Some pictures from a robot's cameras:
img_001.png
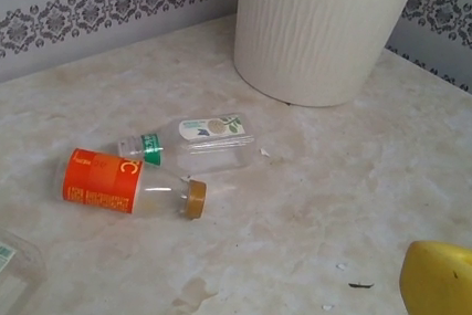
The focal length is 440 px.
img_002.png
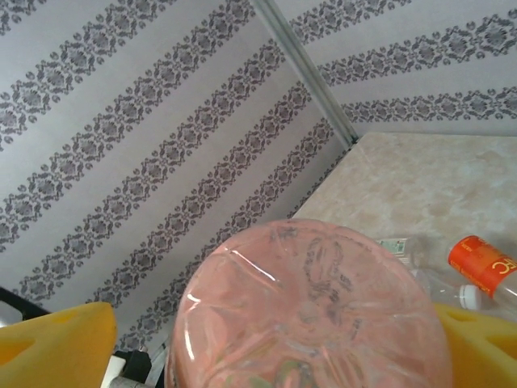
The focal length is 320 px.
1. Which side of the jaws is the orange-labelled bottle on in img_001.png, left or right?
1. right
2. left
2
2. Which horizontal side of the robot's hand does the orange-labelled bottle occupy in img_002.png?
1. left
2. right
2
